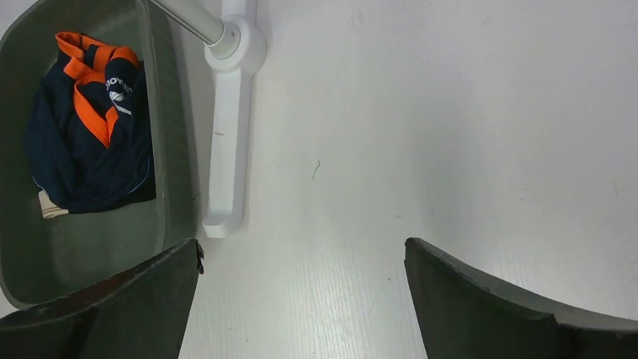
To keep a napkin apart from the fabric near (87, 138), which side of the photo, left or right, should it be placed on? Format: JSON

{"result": "right"}

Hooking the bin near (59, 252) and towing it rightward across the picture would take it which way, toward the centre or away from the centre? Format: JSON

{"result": "toward the centre"}

